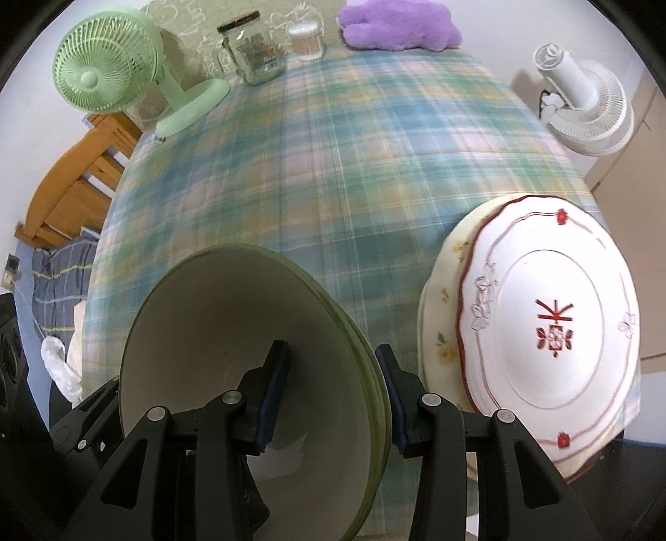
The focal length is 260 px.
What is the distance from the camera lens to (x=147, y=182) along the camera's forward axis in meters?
0.301

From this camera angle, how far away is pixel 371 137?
0.235m

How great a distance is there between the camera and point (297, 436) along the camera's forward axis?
0.110m

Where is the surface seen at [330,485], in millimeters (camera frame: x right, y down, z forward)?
(0, 86, 85)

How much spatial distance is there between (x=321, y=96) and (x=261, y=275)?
307 millimetres

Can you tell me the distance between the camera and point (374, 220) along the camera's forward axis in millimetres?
203

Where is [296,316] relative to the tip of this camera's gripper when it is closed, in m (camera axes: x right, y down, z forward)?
(-0.015, -0.024, -0.027)

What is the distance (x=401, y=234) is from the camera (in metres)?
0.195

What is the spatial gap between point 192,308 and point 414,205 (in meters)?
0.182

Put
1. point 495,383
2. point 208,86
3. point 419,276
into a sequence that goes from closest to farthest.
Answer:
point 495,383
point 419,276
point 208,86

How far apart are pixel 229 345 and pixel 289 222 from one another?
130 mm

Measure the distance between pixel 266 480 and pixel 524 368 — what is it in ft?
0.547

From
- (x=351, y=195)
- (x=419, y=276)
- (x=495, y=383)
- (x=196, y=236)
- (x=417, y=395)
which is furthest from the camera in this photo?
(x=196, y=236)

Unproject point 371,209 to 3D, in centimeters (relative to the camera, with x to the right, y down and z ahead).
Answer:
(3.4, -6.4, 20.7)

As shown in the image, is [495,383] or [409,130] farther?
[409,130]

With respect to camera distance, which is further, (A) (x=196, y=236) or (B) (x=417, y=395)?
(A) (x=196, y=236)

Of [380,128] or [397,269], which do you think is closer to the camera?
[397,269]

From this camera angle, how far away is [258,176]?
0.244 metres

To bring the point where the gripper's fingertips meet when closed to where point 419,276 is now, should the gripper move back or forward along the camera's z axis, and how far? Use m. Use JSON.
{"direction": "forward", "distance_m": 0.053}

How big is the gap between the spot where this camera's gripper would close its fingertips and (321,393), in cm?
2.7

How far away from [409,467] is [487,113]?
0.379 m

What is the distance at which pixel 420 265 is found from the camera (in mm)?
184

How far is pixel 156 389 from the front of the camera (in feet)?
0.339

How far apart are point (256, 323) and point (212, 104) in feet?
1.420

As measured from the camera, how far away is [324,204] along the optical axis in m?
0.217

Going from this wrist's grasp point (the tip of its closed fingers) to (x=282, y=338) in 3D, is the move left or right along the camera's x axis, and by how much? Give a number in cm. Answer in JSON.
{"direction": "left", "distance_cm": 2.3}

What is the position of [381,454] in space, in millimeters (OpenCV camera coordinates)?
(14, 49, 61)
